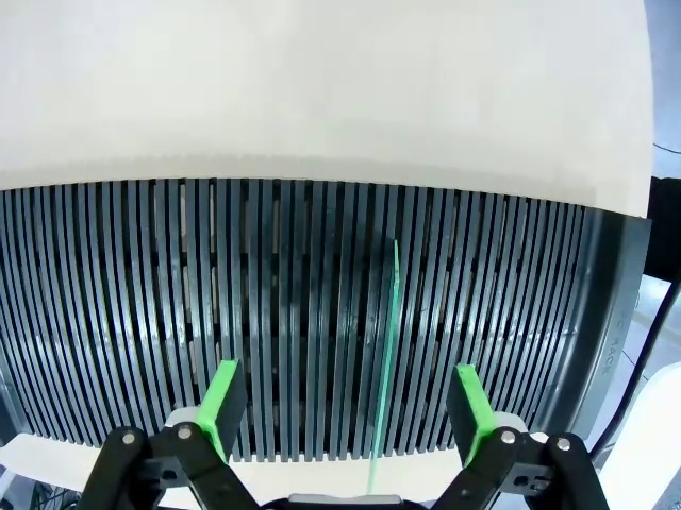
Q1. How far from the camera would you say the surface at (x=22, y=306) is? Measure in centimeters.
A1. About 17.1 centimeters

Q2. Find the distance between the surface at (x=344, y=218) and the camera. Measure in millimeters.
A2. About 189 millimeters

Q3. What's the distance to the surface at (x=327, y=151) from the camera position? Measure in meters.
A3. About 0.200 meters

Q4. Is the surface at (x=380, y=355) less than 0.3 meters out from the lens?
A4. Yes

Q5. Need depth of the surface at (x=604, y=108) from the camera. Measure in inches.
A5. About 8.5 inches

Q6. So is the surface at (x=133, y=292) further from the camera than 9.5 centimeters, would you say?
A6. Yes

